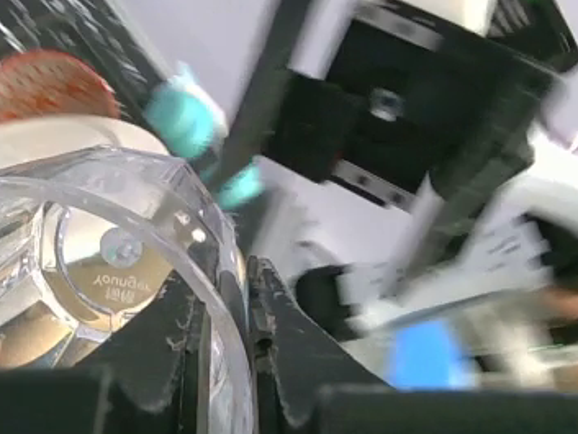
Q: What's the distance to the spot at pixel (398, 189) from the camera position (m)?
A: Looks like 0.345 m.
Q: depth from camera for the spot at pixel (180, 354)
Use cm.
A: Close to 9.0 cm.
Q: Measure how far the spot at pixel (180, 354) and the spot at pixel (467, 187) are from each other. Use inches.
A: Best guess: 8.8 in.
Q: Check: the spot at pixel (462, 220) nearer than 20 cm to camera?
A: No.
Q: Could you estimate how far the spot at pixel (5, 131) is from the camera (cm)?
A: About 47.3 cm.
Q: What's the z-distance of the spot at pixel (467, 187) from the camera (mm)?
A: 292 mm or so.
